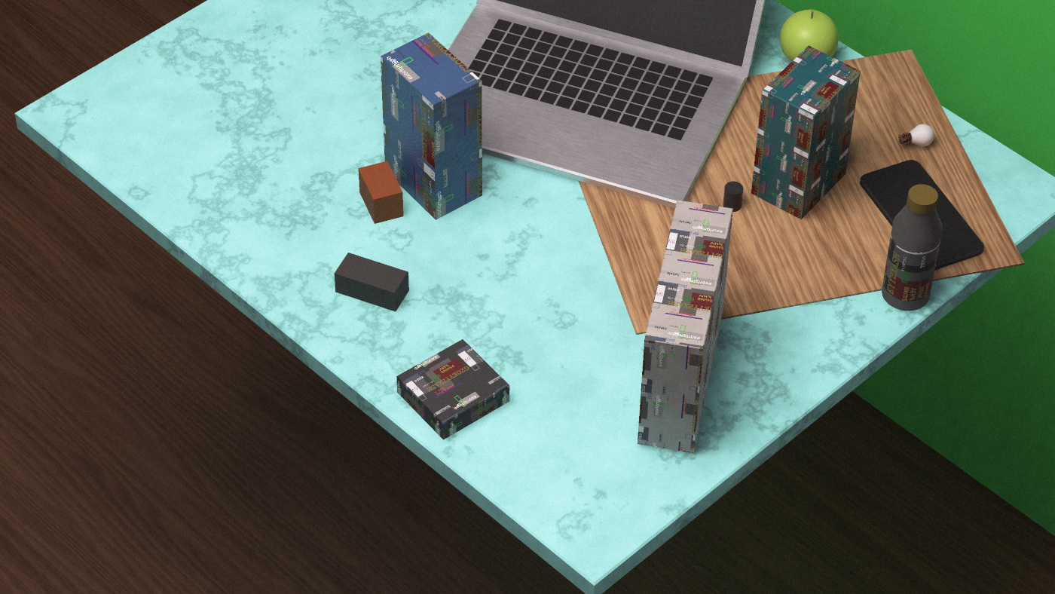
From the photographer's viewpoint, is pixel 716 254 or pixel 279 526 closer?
pixel 716 254

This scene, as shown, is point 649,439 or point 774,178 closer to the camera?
point 649,439

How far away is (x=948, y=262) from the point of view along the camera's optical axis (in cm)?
270.8

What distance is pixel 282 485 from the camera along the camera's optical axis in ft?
11.854

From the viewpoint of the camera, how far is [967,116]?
3236 millimetres

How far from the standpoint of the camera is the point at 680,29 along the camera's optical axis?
2905 millimetres

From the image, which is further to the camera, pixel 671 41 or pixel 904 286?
pixel 671 41

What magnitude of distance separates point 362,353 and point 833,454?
121.7cm

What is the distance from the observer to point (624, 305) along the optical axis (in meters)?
2.673

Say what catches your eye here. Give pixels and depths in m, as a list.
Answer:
- box (432,125): 2.653 m

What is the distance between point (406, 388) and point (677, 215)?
32.2 centimetres

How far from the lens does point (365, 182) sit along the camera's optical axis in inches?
107.91

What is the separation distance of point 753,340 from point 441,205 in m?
0.371

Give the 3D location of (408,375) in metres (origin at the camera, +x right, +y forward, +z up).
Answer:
(-0.120, 2.568, -0.079)

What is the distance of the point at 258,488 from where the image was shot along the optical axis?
3609 millimetres

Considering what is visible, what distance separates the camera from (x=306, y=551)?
3.534 meters

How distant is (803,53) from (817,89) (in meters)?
0.058

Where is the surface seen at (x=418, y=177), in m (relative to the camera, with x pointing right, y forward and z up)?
(-0.117, 2.740, 0.128)
